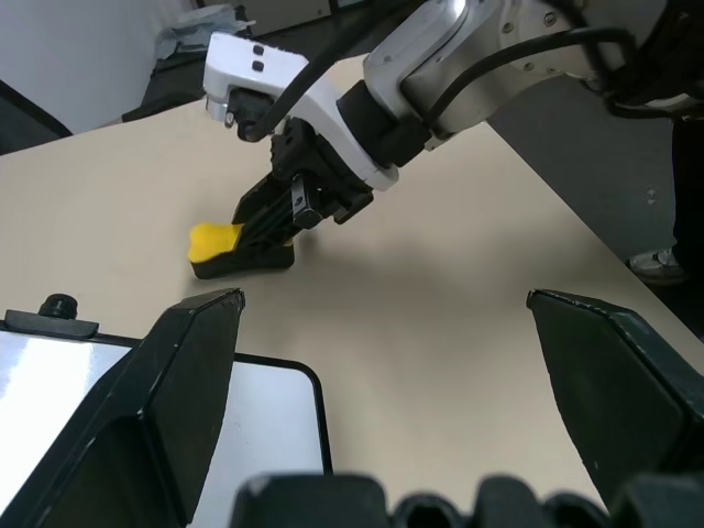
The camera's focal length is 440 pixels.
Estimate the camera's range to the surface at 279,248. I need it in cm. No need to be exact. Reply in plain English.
I'd say 30 centimetres.
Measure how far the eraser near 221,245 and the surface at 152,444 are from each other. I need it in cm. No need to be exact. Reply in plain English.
I get 25 centimetres.
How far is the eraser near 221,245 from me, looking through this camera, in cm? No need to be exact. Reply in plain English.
30 centimetres, roughly.
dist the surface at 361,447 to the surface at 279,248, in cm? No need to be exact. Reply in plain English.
The distance is about 14 centimetres.
